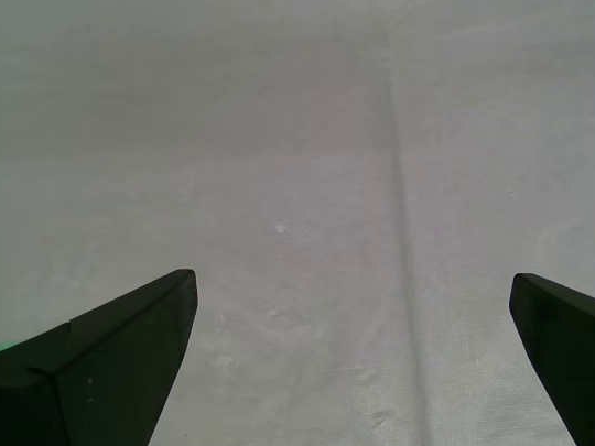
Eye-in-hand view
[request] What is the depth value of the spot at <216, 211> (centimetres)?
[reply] 25.5cm
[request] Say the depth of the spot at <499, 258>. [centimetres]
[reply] 24.9cm
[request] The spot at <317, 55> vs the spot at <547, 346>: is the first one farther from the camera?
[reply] yes
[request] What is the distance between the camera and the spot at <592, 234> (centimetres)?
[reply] 24.8cm
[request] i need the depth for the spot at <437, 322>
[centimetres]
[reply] 25.0cm
